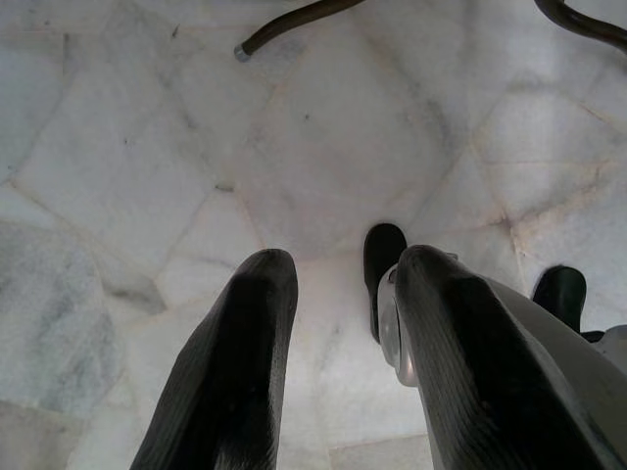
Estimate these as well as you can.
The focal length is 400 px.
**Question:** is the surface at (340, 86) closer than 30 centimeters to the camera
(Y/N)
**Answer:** N

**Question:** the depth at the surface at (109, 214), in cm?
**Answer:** 70.3 centimeters

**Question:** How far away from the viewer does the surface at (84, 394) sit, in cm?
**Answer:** 71.2 centimeters

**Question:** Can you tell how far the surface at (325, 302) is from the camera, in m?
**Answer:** 0.673 meters

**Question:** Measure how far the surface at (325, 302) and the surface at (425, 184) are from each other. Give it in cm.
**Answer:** 25.9 centimeters

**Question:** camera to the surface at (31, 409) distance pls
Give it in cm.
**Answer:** 71.9 centimeters

